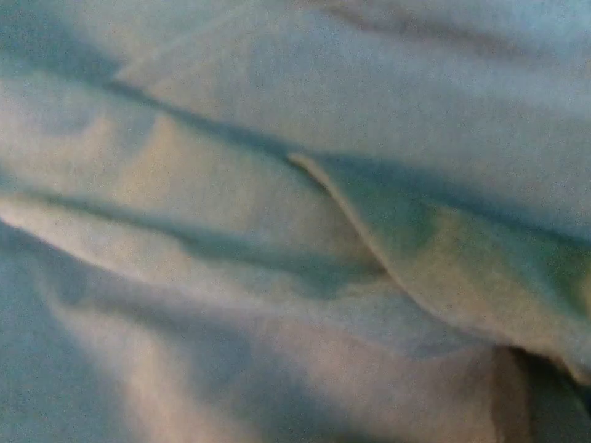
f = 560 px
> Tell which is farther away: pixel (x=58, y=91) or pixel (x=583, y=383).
Pixel (x=58, y=91)
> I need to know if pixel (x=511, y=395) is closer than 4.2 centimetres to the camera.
No
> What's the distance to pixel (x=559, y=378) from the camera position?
9.1 centimetres
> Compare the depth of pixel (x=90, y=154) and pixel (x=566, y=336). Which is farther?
Pixel (x=90, y=154)
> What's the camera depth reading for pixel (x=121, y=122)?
14.0 centimetres
